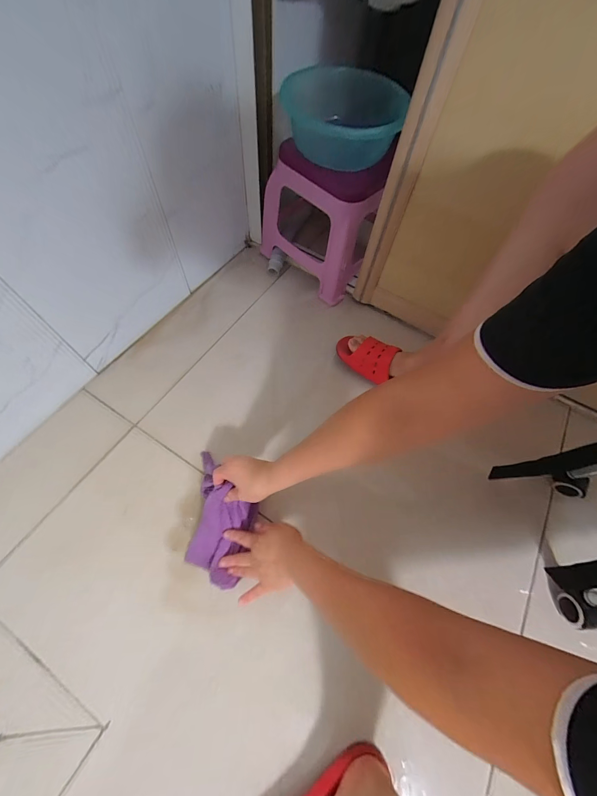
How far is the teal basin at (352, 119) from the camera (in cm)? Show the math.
Opposite edges: (279, 101), (409, 101)
True span ~ 28.3 cm
Span in pixels = 409 - 279 = 130 px
Focal length ~ 300 px
Distance from the camera = focal length * true span / span in pixels = 300 * 28.3 / 130 = 65.3 cm
